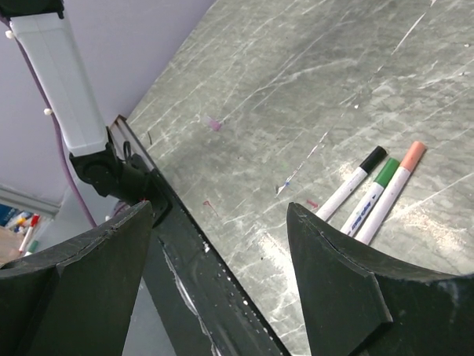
(1) Does the green pen cap near (384, 177) lie within pixel columns 0 to width / 2?
Solution: no
(2) Suppose a robot must pull the small pink cap near (417, 149), not push it, so it ends up further off-centre in the image. Which side of the small pink cap near (417, 149) should the gripper hold, left or right?
Solution: right
